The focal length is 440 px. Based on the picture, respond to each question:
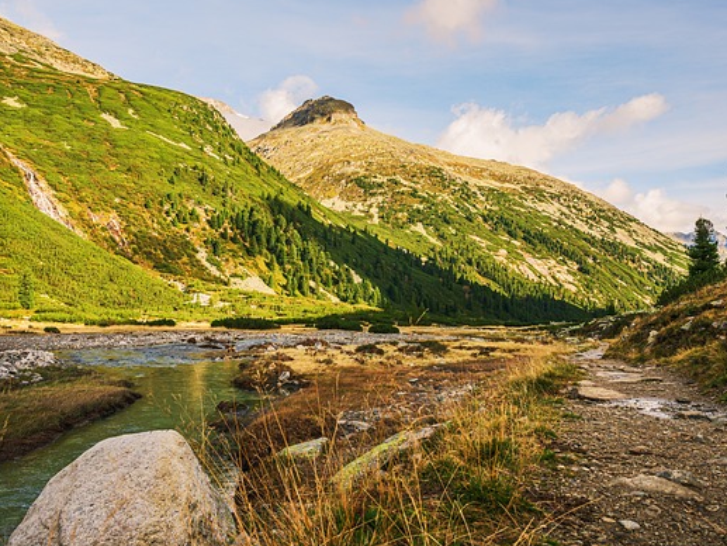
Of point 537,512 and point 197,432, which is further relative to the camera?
point 197,432

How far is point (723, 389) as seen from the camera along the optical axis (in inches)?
434

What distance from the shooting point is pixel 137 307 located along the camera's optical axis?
7045 cm

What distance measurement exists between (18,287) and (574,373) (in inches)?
2713

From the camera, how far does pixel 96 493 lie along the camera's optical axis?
534cm

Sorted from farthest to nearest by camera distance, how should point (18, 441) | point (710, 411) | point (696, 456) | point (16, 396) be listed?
1. point (16, 396)
2. point (18, 441)
3. point (710, 411)
4. point (696, 456)

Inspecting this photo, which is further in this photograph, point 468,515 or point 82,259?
point 82,259

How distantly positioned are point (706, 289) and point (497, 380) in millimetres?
19479

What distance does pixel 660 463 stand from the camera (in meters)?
6.07

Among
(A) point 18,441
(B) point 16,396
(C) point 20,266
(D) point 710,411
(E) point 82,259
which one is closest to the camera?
(D) point 710,411

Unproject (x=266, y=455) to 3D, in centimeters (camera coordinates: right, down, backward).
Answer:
(-198, 370, -900)

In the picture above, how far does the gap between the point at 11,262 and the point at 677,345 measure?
77.1 metres

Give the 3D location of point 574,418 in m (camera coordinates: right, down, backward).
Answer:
(4.19, 2.90, -8.98)

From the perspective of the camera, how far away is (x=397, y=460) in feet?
21.3

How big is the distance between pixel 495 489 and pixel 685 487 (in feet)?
7.39

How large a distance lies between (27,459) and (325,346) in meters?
30.5

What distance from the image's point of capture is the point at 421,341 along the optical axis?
168 feet

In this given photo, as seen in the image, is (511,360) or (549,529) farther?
(511,360)

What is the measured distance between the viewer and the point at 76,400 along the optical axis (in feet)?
53.2

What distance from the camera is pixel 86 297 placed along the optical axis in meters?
66.3

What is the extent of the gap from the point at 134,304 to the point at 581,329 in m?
67.8

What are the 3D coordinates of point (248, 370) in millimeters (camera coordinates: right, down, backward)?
(-6748, 5703, -25707)

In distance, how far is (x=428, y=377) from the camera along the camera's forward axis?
2262 cm
